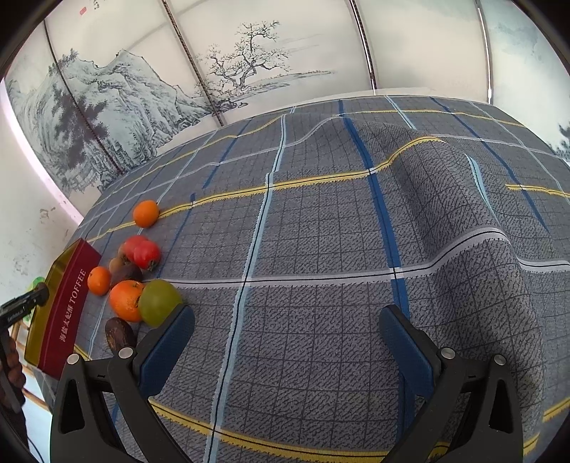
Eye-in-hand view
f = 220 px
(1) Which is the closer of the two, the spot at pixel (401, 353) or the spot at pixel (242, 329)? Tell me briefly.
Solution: Should be the spot at pixel (401, 353).
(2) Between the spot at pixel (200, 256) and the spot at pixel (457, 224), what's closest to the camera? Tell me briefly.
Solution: That's the spot at pixel (457, 224).
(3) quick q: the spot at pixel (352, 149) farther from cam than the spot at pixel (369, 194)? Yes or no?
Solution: yes
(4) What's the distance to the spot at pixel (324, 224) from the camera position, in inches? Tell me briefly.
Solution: 6.8 in or so.
